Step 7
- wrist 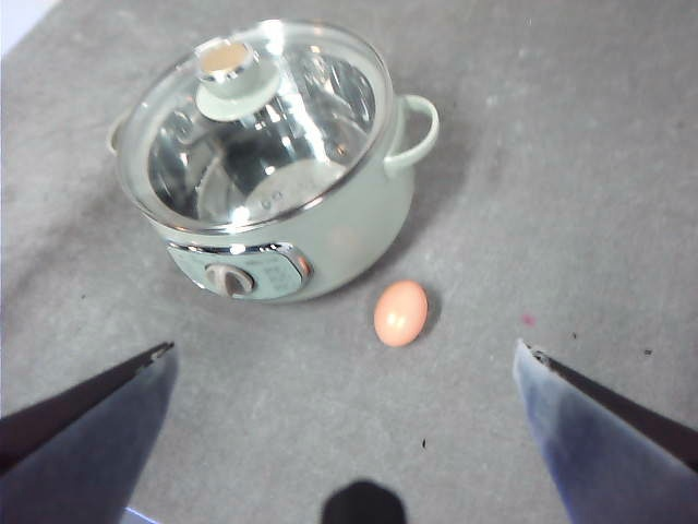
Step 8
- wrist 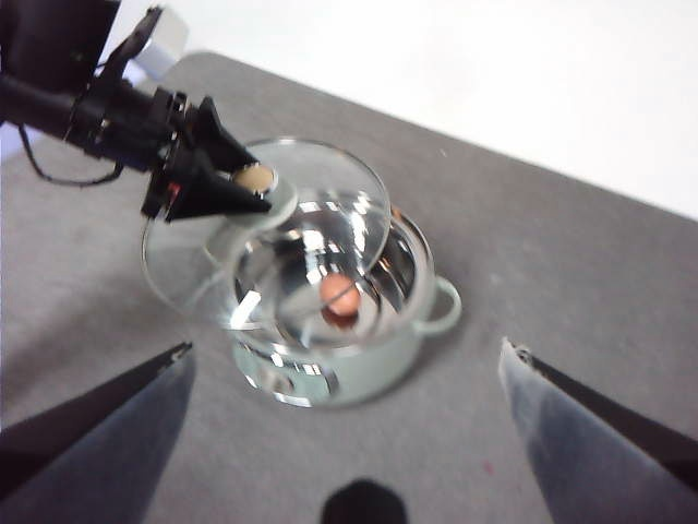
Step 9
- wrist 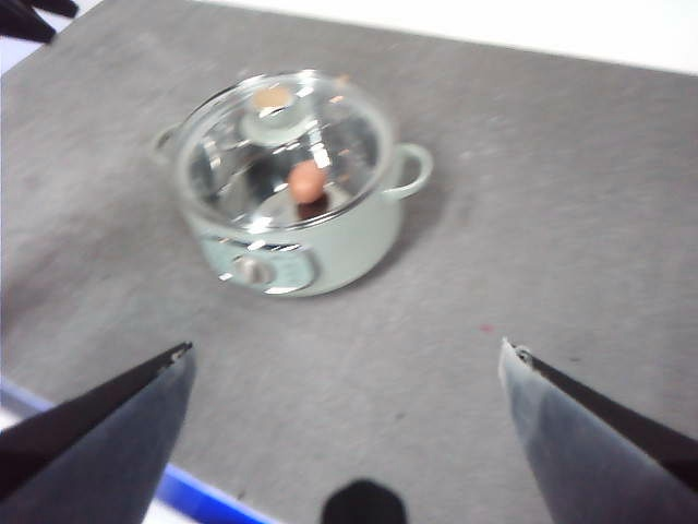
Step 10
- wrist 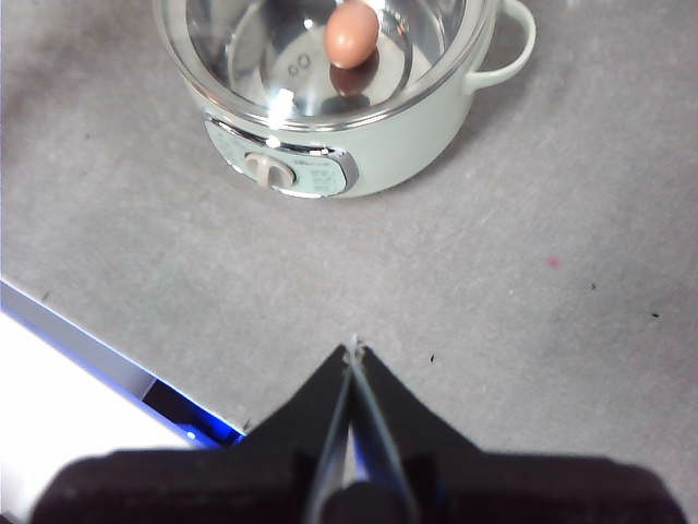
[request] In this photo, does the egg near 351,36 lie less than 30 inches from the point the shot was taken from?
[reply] yes
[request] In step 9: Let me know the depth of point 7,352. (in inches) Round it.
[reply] Around 22 inches.
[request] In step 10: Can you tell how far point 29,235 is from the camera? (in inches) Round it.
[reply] About 18 inches from the camera.
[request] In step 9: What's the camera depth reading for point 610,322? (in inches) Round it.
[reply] Roughly 20 inches from the viewpoint.
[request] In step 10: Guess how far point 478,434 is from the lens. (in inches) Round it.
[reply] It's 15 inches away.
